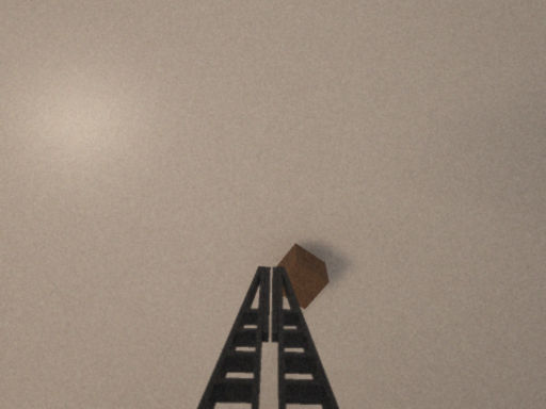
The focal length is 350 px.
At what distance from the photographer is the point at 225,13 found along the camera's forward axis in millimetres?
243

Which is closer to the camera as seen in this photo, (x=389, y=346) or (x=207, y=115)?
(x=207, y=115)

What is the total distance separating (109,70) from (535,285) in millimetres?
390

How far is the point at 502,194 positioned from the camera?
0.922ft

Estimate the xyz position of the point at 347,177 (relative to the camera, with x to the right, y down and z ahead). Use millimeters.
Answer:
(59, -22, 280)

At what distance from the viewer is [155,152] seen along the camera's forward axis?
0.278 m

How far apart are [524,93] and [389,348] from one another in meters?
0.243

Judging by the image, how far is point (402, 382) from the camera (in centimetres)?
35.1

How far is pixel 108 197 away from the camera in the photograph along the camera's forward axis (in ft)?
0.958

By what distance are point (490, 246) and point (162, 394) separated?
0.344 meters

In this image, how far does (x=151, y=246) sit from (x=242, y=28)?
190 mm

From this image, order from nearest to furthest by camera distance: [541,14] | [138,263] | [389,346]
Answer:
[541,14]
[138,263]
[389,346]

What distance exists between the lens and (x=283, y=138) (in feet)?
0.889

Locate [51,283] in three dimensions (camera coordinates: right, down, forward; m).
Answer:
(-0.202, 0.072, 0.323)

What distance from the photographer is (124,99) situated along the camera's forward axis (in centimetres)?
26.4

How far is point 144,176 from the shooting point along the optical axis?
0.934 ft

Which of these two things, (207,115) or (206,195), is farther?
(206,195)

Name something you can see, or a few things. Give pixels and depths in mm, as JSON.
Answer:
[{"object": "block", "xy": [304, 274], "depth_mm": 275}]
